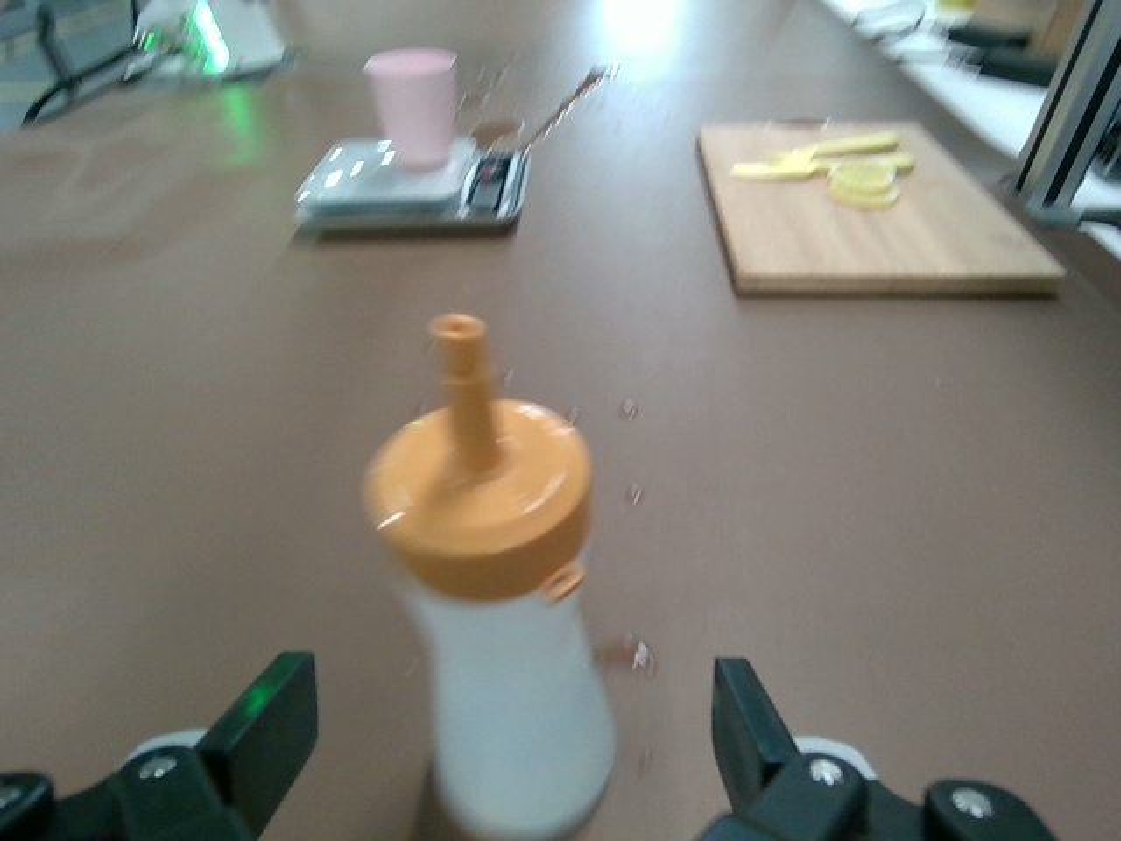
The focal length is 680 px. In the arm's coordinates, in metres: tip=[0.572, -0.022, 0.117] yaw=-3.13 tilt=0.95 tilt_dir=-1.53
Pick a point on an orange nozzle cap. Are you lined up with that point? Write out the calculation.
Orange nozzle cap: at (477, 493)
Going straight down, the gripper lands at: (543, 791)
Offset right in the image ≈ -0.007 m
Offset up in the image ≈ 0.022 m
Image right, in the arm's axes = (cos(yaw), sin(yaw)) = (cos(-3.13), sin(-3.13)) = (-1.000, -0.012)
Image up, in the arm's axes = (-sin(yaw), cos(yaw)) = (0.012, -1.000)
Move = offset right × image right + offset up × image up = -0.007 × (-1.000, -0.012) + 0.022 × (0.012, -1.000) = (0.007, -0.022) m
New position = tip + move = (0.572, -0.022) + (0.007, -0.022) = (0.579, -0.044) m
Length of the move = √(0.007² + (-0.022)²) = 0.023 m
Lined up (within 0.02 m)? 0.023 ≥ 0.02, so no
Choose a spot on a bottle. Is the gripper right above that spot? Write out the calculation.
Bottle: at (510, 703)
Going straight down, the gripper lands at: (543, 791)
Offset right in the image ≈ -0.006 m
Offset up in the image ≈ 0.006 m
Image right, in the arm's axes = (cos(yaw), sin(yaw)) = (cos(-3.13), sin(-3.13)) = (-1.000, -0.012)
Image up, in the arm's axes = (-sin(yaw), cos(yaw)) = (0.012, -1.000)
Move = offset right × image right + offset up × image up = -0.006 × (-1.000, -0.012) + 0.006 × (0.012, -1.000) = (0.006, -0.006) m
New position = tip + move = (0.572, -0.022) + (0.006, -0.006) = (0.578, -0.028) m
Length of the move = √(0.006² + (-0.006)²) = 0.008 m
Lined up (within 0.02 m)? 0.008 < 0.02, so yes
